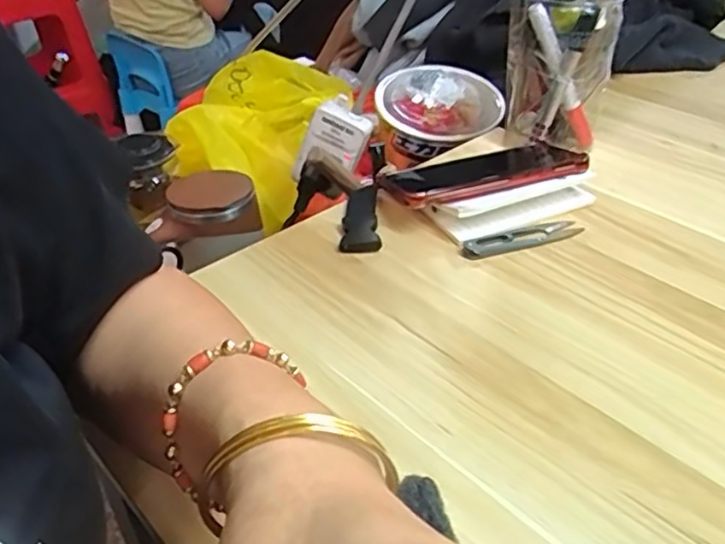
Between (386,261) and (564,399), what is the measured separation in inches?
6.83

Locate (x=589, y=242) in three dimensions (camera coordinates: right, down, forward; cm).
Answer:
(17.7, -2.3, 51.9)

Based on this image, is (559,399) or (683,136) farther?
(683,136)

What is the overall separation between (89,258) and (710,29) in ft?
2.808

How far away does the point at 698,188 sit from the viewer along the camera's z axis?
0.585 meters

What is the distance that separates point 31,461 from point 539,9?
535mm

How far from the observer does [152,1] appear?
1708mm

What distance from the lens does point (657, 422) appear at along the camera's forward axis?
0.378 m

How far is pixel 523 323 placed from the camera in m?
0.446

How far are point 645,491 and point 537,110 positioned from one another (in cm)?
41.1

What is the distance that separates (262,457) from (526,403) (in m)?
0.238

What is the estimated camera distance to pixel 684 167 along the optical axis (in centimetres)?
61.3

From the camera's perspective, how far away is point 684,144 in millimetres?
644

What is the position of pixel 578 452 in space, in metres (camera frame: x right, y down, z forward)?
(0.118, 0.098, 0.362)

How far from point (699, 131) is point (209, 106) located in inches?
22.95

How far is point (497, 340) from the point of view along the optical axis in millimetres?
435

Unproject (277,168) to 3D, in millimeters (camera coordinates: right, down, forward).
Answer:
(-103, -125, 799)

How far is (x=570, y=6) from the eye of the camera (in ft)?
1.828

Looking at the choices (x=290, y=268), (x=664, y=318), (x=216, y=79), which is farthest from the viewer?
(x=216, y=79)

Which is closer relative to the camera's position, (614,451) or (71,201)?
(71,201)

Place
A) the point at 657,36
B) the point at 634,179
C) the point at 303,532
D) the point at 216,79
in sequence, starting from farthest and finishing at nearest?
the point at 216,79, the point at 657,36, the point at 634,179, the point at 303,532

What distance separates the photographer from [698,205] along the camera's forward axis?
1.841 ft

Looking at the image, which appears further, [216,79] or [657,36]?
[216,79]
